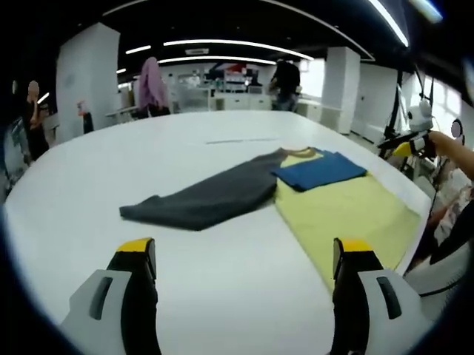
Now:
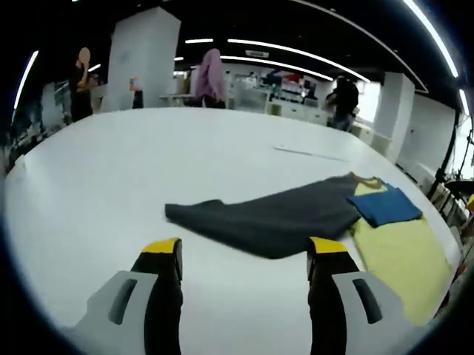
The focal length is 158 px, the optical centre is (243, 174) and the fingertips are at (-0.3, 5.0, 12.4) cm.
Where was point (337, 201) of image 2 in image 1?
[260, 176]
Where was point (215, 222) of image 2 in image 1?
[155, 211]
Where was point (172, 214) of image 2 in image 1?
[125, 213]
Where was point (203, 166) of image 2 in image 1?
[146, 171]
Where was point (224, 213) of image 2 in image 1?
[162, 203]
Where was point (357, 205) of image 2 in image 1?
[281, 176]
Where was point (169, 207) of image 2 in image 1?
[123, 209]
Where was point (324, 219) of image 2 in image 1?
[245, 192]
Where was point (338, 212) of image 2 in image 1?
[260, 185]
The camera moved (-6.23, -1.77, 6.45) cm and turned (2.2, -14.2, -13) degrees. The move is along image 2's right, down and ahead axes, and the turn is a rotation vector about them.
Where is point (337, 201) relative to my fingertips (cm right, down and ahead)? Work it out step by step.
Match in image 1: (260, 176)
Lens distortion: too large to triangulate
Estimated depth ≈ 25.8 cm
Right of the camera ≈ 17.8 cm
Down from the camera ≈ 5.2 cm
Offset = (right, down, depth) - fingertips = (17.8, 5.2, 25.8) - (-0.3, 5.0, 12.4) = (18.1, 0.2, 13.4) cm
Is that point where the fingertips would close? no
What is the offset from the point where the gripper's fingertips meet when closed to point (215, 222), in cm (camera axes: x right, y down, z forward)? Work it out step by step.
Match in image 1: (155, 211)
Lens distortion: large, but it mostly cancels out here
With the camera's turn undone = (155, 211) rotated by (-2.2, 14.2, 13) degrees = (194, 199)
Shift in y = 199 - 222 = -23 px
Pixels from centre = 199 - 174 = 25 px
Depth = (focal length × move down - pixels from centre × move ahead) / shift = (158 × (-1.77) - 25 × 6.45) / (-23) = (-279.66 - 161.25) / (-23) = -440.91 / (-23) = 19.2 cm
Right of the camera ≈ -3.6 cm
Down from the camera ≈ 6.1 cm
Offset = (right, down, depth) - fingertips = (-3.6, 6.1, 19.2) - (-0.3, 5.0, 12.4) = (-3.3, 1.1, 6.8) cm
Is that point where the fingertips would close? no
